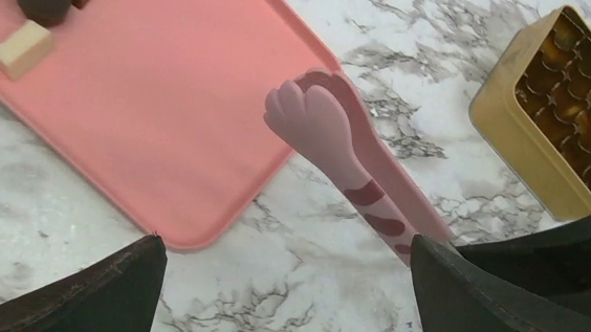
Prompt: is the pink tweezers near (318,114) on the left or right of the robot's hand in this shot?
Response: Right.

Prompt: With the camera as the reference point, is the pink tray near (141,98) farther or closer than the pink tweezers near (318,114)?
Response: Farther.

Prompt: Is the robot hand farther left than the pink tray near (141,98)? Return a boolean.
Response: False

